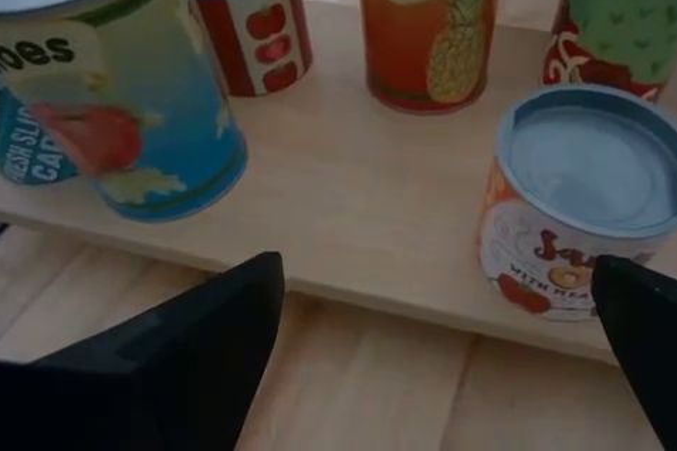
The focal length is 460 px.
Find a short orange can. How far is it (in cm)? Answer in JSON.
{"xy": [588, 210], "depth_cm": 14.0}
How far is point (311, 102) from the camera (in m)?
0.249
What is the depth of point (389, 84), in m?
0.236
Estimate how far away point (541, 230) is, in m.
0.137
